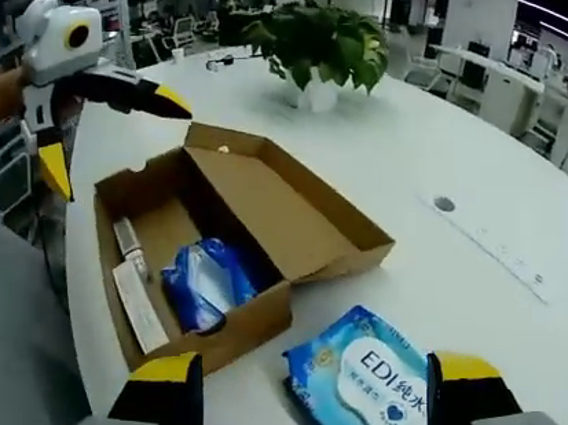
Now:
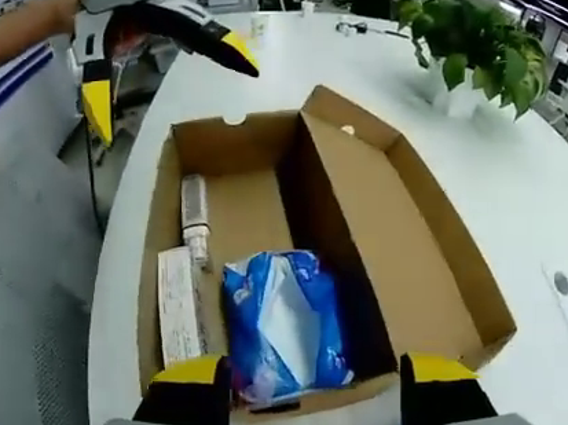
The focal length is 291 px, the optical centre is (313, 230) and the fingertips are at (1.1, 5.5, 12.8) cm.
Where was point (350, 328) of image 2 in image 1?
[252, 271]
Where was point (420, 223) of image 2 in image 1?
[294, 195]
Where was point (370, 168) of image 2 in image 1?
[248, 172]
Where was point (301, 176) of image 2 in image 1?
[198, 194]
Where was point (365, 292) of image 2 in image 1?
[255, 247]
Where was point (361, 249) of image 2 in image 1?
[242, 218]
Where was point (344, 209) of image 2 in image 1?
[226, 199]
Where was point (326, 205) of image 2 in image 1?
[219, 206]
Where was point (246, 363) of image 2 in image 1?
[189, 316]
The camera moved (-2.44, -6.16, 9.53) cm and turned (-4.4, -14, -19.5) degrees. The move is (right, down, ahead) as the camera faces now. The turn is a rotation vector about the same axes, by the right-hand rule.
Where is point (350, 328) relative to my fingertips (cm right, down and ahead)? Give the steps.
In image 1: (252, 271)
Lens distortion: small
Corrected for the turn = (252, 271) rotated by (4.4, 14, 19.5) degrees = (317, 238)
Shift in y = 238 - 328 = -90 px
Pixels from centre = 238 - 230 = 8 px
Depth = (focal length · move down - pixels from centre · move ahead) / shift = (291 · (-6.16) - 8 · 9.53) / (-90) = (-1792.56 - 76.24) / (-90) = -1868.8 / (-90) = 20.8 cm
Right of the camera ≈ 2.8 cm
Down from the camera ≈ 7.3 cm
Offset = (right, down, depth) - fingertips = (2.8, 7.3, 20.8) - (1.1, 5.5, 12.8) = (1.7, 1.8, 8.0) cm
Between the fingers? no
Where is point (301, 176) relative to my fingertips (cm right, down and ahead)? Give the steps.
In image 1: (198, 194)
Lens distortion: too large to triangulate
Depth by eye ≈ 31.7 cm
Right of the camera = (x - centre x) · depth / focal length = (301 - 313) · 31.7 / 291 = -1.3 cm
Down from the camera = (y - centre y) · depth / focal length = (176 - 230) · 31.7 / 291 = -5.9 cm
Offset = (right, down, depth) - fingertips = (-1.3, -5.9, 31.7) - (1.1, 5.5, 12.8) = (-2.4, -11.4, 18.9) cm
Between the fingers? no
